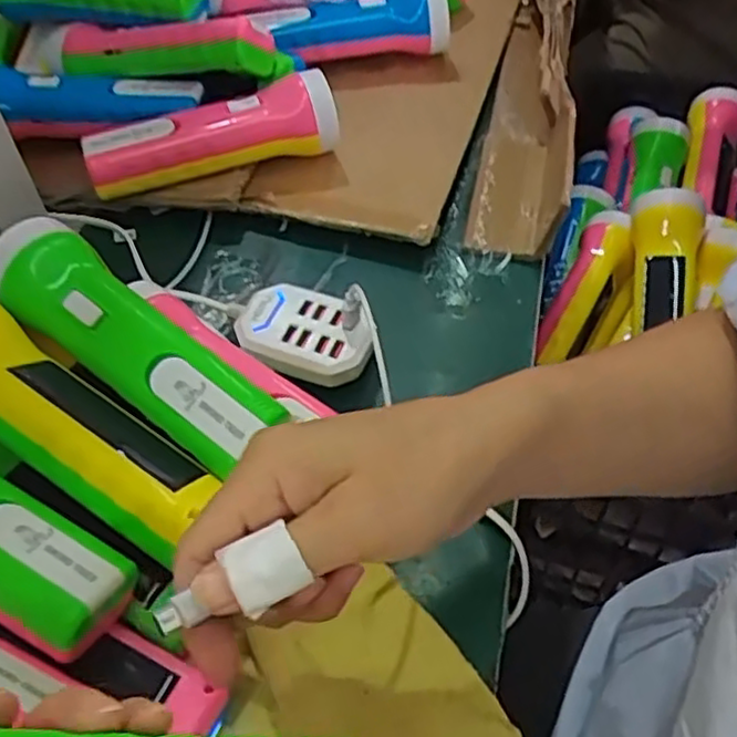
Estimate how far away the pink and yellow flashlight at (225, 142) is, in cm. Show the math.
Opposite edges: (90, 180), (335, 106)
Real size ≈ 16.7 cm
Size in pixels = √((335 − 90)² + (180 − 106)²) = 256 px
Focal length ≈ 780 px
Depth = focal length × real size / size in pixels = 780 × 16.7 / 256 = 50.9 cm
